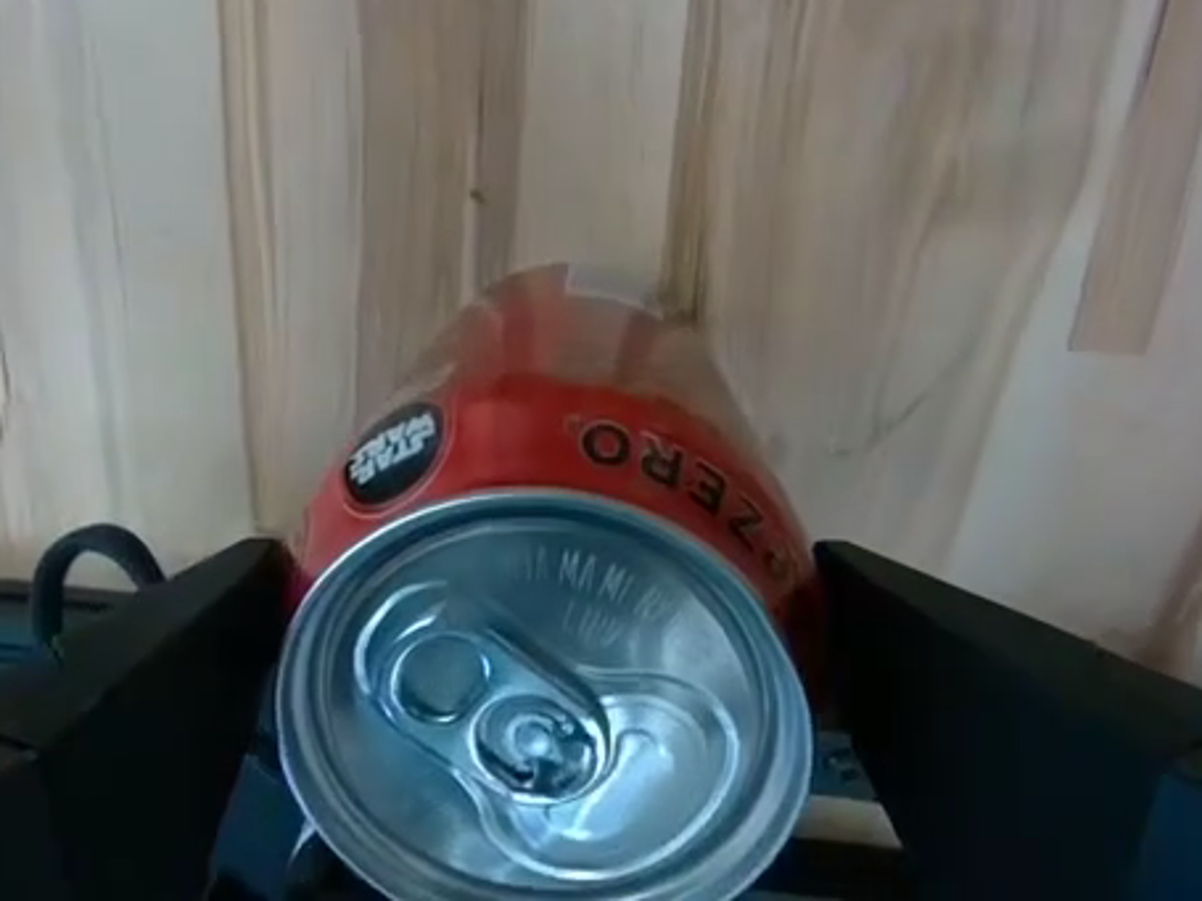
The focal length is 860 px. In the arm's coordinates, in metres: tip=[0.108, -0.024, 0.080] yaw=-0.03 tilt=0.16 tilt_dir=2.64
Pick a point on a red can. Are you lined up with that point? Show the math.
Red can: pixel (545, 643)
Spot straight below the gripper: (579, 405)
Offset right in the image ≈ 0.002 m
Offset up in the image ≈ 0.009 m (measured parallel to the ground, though from here the point appears below the landing spot)
Image right, in the arm's axes = (cos(yaw), sin(yaw)) = (cos(-0.03), sin(-0.03)) = (1.000, -0.030)
Image up, in the arm's axes = (-sin(yaw), cos(yaw)) = (0.030, 1.000)
Move = offset right × image right + offset up × image up = 0.002 × (1.000, -0.030) + 0.009 × (0.030, 1.000) = (0.002, 0.009) m
Target = tip + move = (0.108, -0.024) + (0.002, 0.009) = (0.110, -0.015) m
Distance to move = √(0.002² + 0.009²) = 0.009 m
Lined up (within 0.02 m)? 0.009 < 0.02, so yes
